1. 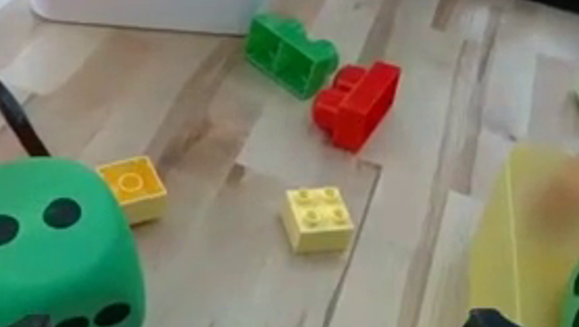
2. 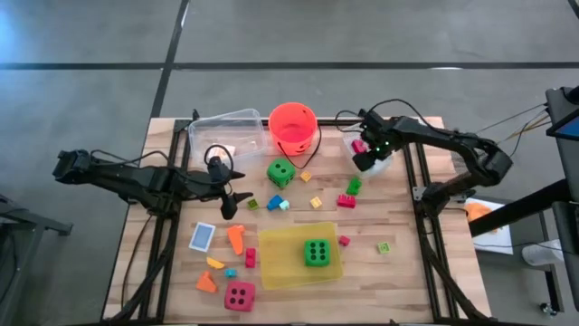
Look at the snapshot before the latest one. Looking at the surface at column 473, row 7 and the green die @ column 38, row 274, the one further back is the surface at column 473, row 7.
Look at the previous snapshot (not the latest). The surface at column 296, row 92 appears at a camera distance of 490 mm.
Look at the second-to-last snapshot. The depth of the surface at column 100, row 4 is 491 mm.
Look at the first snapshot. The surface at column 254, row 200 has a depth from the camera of 411 mm.
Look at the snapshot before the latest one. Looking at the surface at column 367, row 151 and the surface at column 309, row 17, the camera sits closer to the surface at column 367, row 151.
